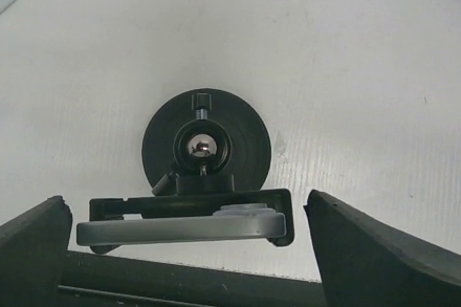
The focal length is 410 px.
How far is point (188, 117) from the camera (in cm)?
35.7
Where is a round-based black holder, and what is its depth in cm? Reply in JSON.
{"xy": [205, 136], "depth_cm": 19.1}
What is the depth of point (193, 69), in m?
0.367
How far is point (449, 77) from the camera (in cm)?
35.2
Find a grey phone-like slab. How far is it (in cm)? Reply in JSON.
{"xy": [180, 228], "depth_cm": 14.1}
